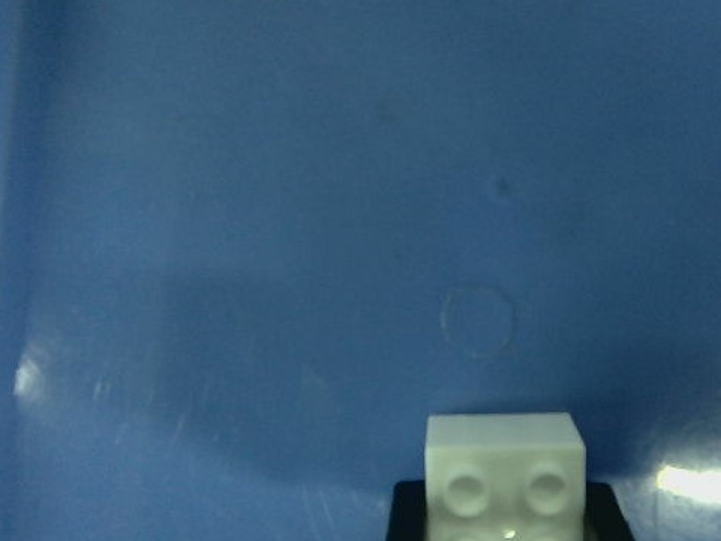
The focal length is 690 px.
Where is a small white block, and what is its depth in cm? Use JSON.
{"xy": [502, 472], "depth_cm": 14.0}
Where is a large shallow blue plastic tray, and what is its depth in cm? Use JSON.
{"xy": [329, 177], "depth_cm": 15.1}
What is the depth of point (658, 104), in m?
0.148
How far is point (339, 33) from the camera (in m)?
0.147
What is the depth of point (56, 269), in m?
0.153
